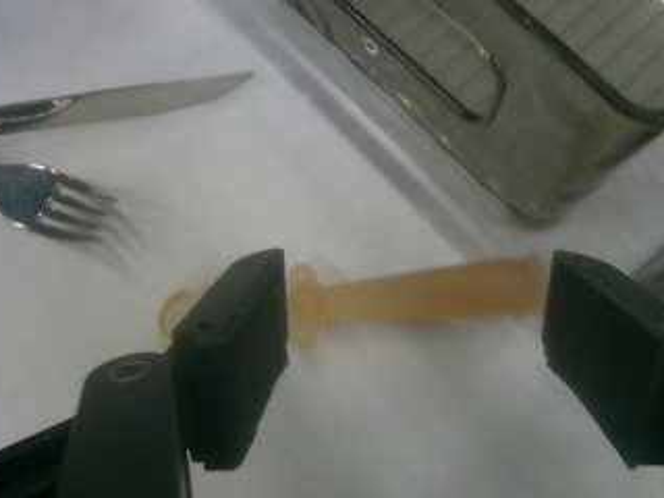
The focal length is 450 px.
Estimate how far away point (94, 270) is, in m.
0.160
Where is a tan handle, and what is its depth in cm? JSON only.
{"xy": [490, 287], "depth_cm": 14.0}
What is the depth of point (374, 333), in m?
0.151
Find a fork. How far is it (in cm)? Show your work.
Position in the image: (46, 202)
Endpoints: (11, 220), (30, 165)
Size in the image = √((30 − 11)² + (220 − 165)²) = 58 px
Physical size ≈ 2.2 cm
Distance = focal length × physical size / size in the image = 450 × 2.2 / 58 = 17.1 cm
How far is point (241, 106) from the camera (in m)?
0.174
